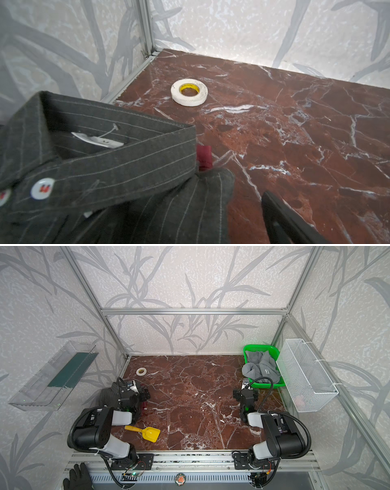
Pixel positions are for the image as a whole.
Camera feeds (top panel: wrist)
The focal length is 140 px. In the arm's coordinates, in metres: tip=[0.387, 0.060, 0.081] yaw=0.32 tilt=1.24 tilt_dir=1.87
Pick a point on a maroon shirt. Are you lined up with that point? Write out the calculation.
Maroon shirt: pixel (204, 157)
Where the gripper would land, going straight down: (189, 222)
Error right in the image ~ 0.014 m
Error up in the image ~ 0.049 m
Image right, in the arm's axes = (cos(yaw), sin(yaw)) = (cos(0.32), sin(0.32)) = (0.949, 0.315)
Image up, in the arm's axes = (-sin(yaw), cos(yaw)) = (-0.315, 0.949)
Move = error right * image right + error up * image up = 0.014 * (0.949, 0.315) + 0.049 * (-0.315, 0.949) = (-0.002, 0.051) m
Target = tip + move = (0.387, 0.060) + (-0.002, 0.051) = (0.385, 0.111) m
Length of the move = sqrt((-0.002)**2 + 0.051**2) = 0.051 m
Lined up (within 0.02 m)? 0.051 >= 0.02, so no
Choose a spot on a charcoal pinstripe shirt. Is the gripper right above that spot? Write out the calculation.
Charcoal pinstripe shirt: pixel (126, 164)
Where the gripper would land, going straight down: (189, 222)
Error right in the image ~ -0.046 m
Error up in the image ~ 0.015 m
Image right, in the arm's axes = (cos(yaw), sin(yaw)) = (cos(0.32), sin(0.32)) = (0.949, 0.315)
Image up, in the arm's axes = (-sin(yaw), cos(yaw)) = (-0.315, 0.949)
Move = error right * image right + error up * image up = -0.046 * (0.949, 0.315) + 0.015 * (-0.315, 0.949) = (-0.048, 0.000) m
Target = tip + move = (0.387, 0.060) + (-0.048, 0.000) = (0.339, 0.060) m
Length of the move = sqrt((-0.048)**2 + 0.000**2) = 0.048 m
Lined up (within 0.02 m)? 0.048 >= 0.02, so no
